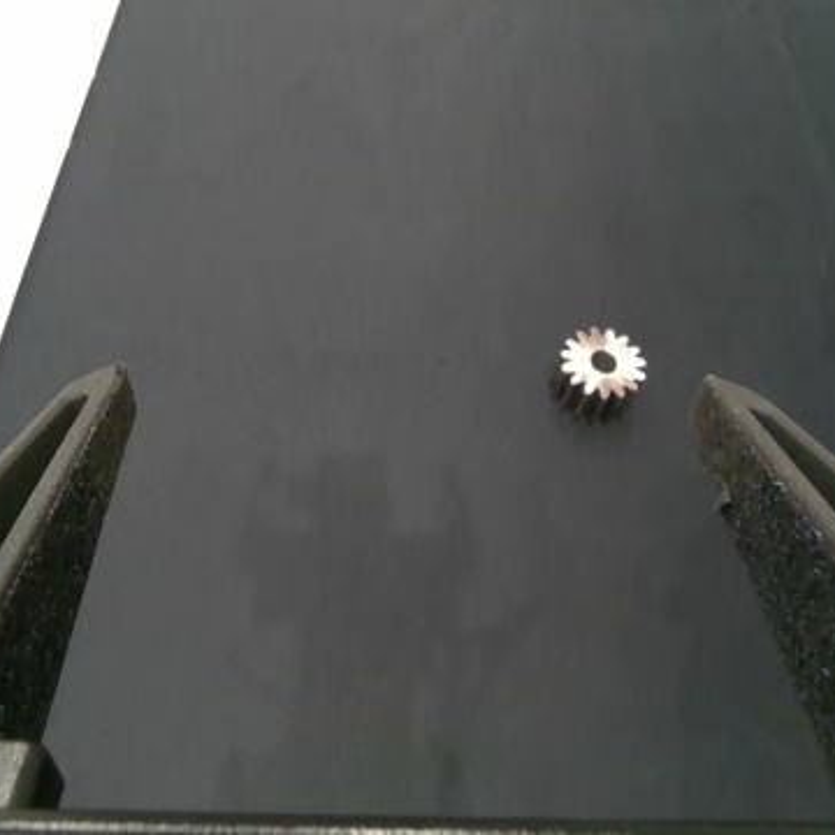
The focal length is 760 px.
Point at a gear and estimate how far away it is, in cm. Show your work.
Pixel: (599, 374)
Endpoints: (575, 410), (619, 337)
Size in the image = √((619 − 575)² + (410 − 337)²) = 85 px
Actual size ≈ 5.2 cm
Depth = focal length × actual size ÷ size in the image = 760 × 5.2 ÷ 85 = 46.5 cm
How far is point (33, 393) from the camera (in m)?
0.462
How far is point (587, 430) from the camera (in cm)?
45.7
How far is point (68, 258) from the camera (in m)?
0.517
